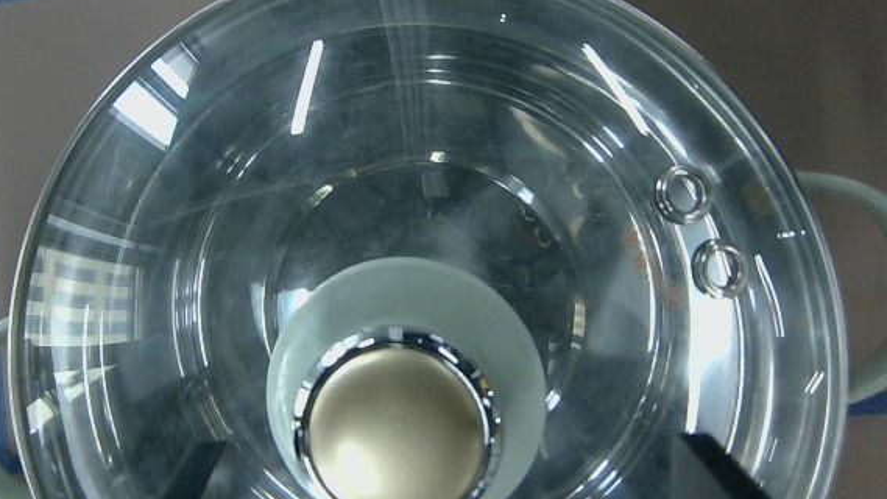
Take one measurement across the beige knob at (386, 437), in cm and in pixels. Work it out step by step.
Actual size ≈ 3.7 cm
Endpoints: (309, 437), (487, 437)
Apparent size = 487 - 309 = 178 px
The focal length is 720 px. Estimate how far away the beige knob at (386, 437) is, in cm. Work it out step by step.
Distance = focal length · actual size / apparent size = 720 · 3.7 / 178 = 15.0 cm
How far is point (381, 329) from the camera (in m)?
0.155
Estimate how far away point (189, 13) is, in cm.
34.8
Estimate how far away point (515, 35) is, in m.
0.216
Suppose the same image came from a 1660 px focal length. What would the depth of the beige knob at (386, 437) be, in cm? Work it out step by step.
Distance = focal length · actual size / apparent size = 1660 · 3.7 / 178 = 34.5 cm
